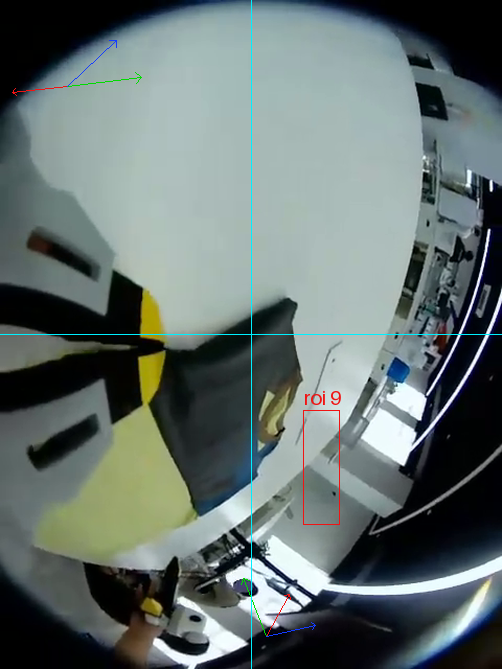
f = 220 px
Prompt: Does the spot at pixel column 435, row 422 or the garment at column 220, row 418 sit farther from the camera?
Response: the spot at pixel column 435, row 422

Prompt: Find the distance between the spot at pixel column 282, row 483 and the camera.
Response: about 70.8 cm

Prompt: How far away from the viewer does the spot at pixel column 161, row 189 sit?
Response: about 8.8 cm

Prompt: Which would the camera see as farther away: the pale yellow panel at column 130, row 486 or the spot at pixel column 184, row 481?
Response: the spot at pixel column 184, row 481

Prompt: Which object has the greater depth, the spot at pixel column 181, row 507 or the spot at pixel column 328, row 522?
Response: the spot at pixel column 328, row 522

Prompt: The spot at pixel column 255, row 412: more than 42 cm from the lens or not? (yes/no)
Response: no

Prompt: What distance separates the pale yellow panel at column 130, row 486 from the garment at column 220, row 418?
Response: about 12.4 cm

